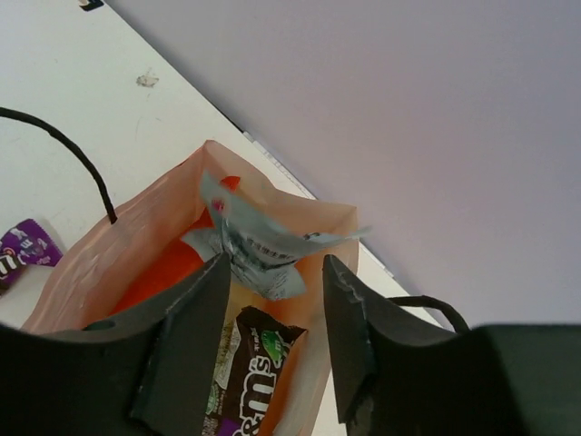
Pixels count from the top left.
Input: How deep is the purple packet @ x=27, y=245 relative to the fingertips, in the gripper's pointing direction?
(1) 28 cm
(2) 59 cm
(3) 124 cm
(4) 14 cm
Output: 4
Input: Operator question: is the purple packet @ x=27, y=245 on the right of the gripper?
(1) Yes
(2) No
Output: 2
